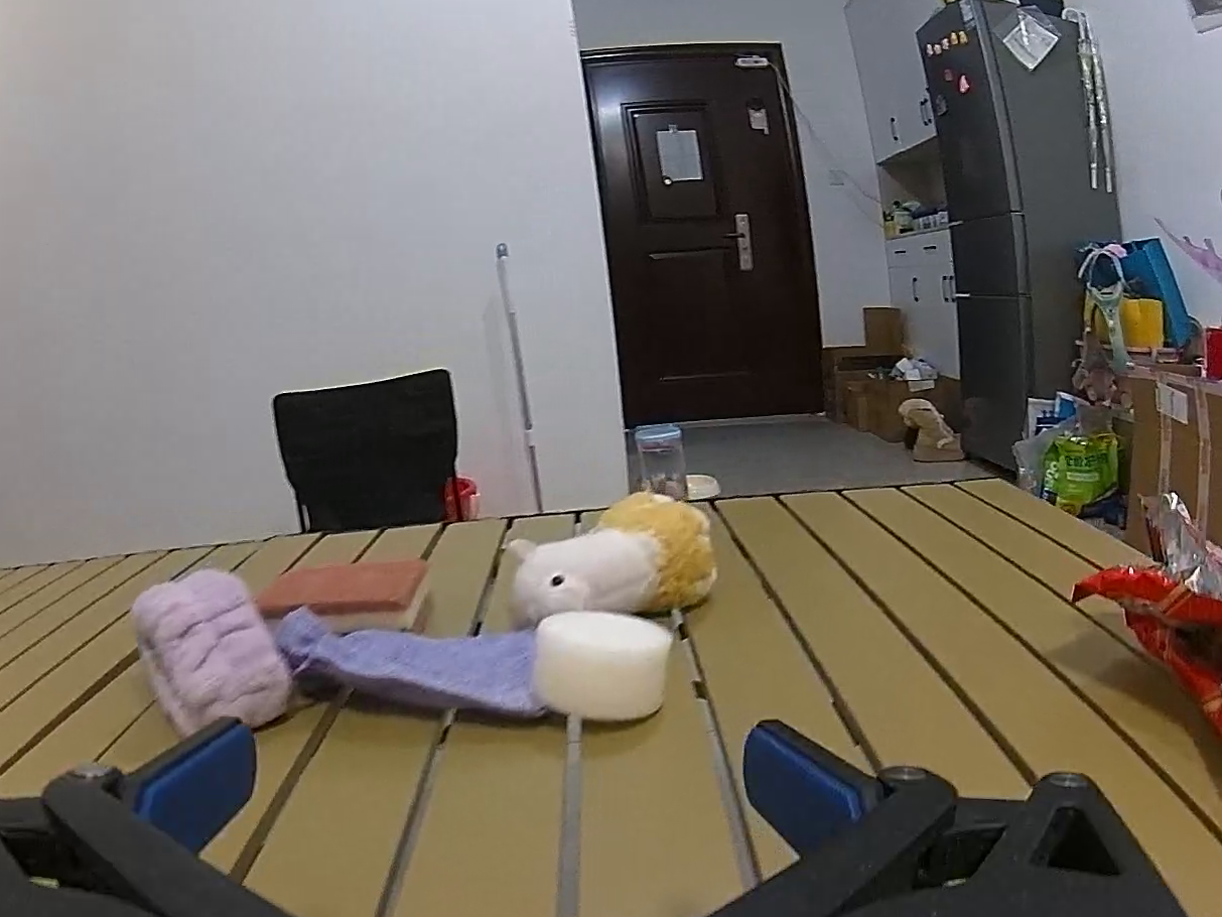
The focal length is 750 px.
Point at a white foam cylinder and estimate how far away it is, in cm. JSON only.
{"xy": [598, 665], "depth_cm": 30.7}
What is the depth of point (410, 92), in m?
1.615
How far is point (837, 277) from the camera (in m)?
3.653
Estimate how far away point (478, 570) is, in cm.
54.0
